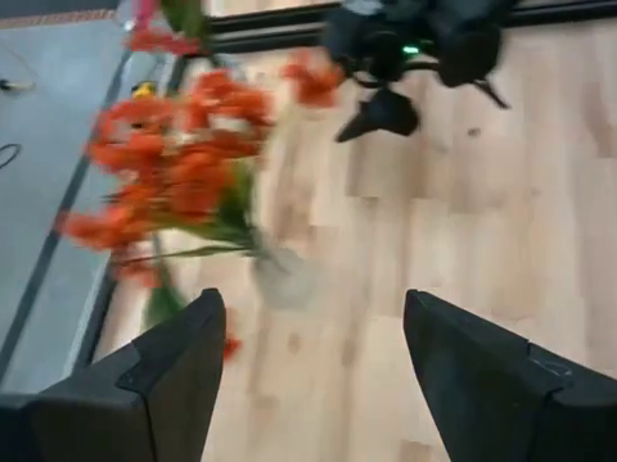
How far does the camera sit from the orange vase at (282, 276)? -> About 543 millimeters from the camera.
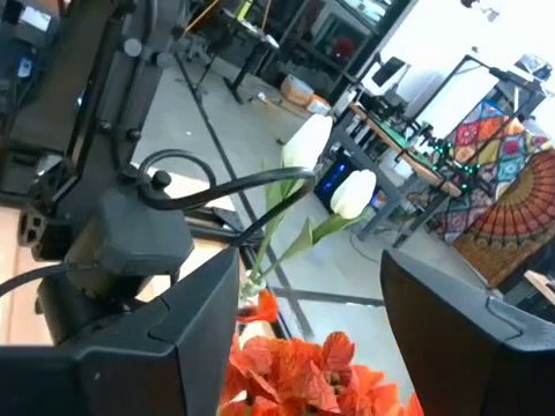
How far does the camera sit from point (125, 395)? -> About 44 millimeters from the camera.
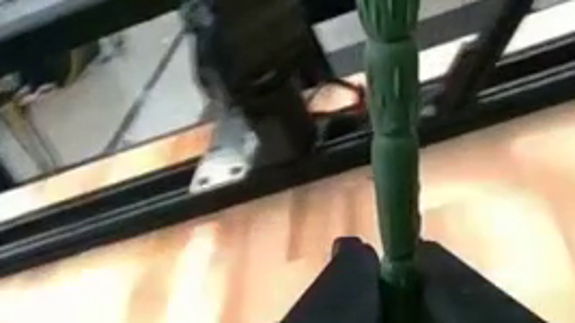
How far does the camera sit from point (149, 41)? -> About 4382 millimeters from the camera.
